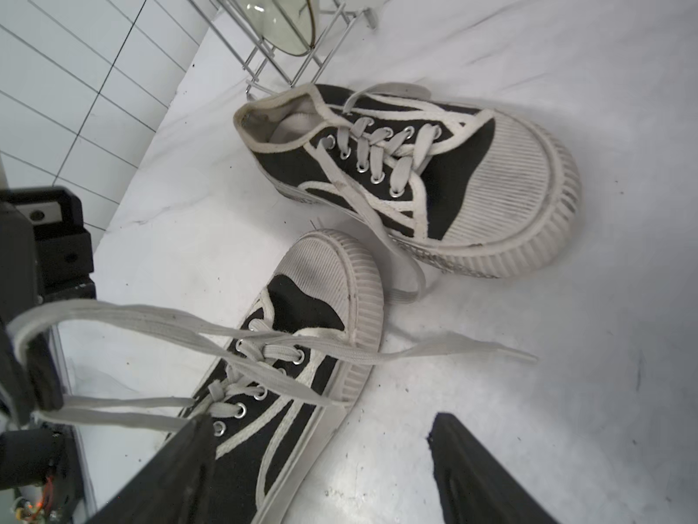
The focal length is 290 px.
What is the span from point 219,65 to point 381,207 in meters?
0.491

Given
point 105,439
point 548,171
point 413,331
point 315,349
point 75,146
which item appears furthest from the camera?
point 75,146

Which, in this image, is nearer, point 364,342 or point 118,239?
point 364,342

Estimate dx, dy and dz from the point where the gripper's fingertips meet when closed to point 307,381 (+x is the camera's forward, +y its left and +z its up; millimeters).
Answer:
(80, 18, -16)

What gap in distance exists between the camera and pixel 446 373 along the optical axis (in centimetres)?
18.1

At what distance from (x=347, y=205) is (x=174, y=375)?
0.263 metres

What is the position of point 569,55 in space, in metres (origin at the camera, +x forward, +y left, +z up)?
(0.203, -0.142, 0.124)

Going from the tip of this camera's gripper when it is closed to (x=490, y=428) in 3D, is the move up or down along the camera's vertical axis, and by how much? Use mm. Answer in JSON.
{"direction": "down", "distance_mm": 31}

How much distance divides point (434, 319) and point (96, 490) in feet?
1.387

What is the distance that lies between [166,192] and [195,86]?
0.213m

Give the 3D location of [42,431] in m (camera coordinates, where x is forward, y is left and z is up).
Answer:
(0.361, 0.418, -0.216)

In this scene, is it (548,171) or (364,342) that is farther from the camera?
(364,342)

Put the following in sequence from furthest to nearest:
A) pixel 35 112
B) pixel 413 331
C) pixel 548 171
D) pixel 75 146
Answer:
pixel 75 146, pixel 35 112, pixel 413 331, pixel 548 171

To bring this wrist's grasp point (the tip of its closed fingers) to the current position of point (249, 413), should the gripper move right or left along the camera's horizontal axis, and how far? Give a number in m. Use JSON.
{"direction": "left", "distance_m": 0.053}

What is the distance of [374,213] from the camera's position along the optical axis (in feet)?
0.595

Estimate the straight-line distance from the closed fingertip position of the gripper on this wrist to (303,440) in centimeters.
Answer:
8.6

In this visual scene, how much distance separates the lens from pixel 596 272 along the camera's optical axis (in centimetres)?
16.3

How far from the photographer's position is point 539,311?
0.169m

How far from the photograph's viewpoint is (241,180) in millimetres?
350

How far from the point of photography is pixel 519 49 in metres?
0.222

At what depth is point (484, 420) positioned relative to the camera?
0.542ft

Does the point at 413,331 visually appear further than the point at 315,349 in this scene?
Yes

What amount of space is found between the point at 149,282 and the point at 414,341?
0.379 meters

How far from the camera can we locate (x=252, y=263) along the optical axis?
294 mm

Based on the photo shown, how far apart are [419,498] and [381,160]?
18.3 cm

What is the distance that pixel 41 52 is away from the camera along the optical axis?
16.91 inches

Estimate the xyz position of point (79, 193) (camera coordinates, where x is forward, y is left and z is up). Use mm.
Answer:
(522, 522, 124)
